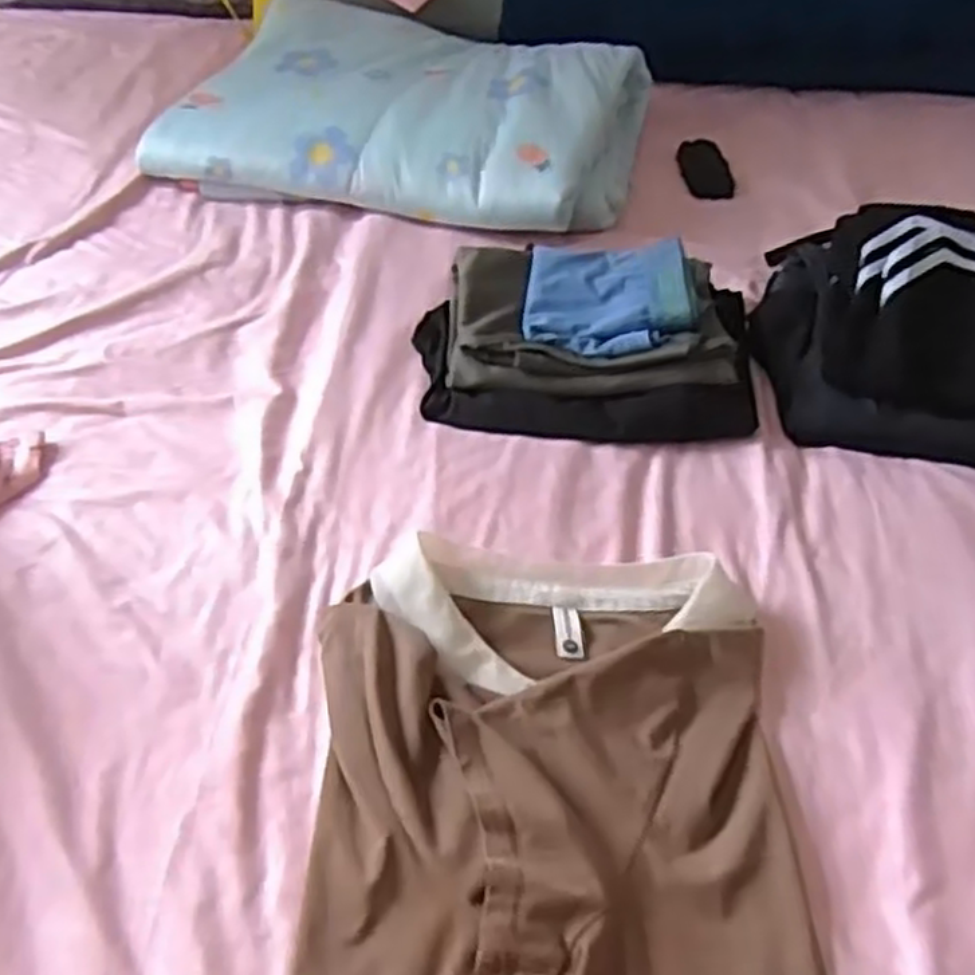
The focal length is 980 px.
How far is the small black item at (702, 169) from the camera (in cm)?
116.6
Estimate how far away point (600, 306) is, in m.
0.834
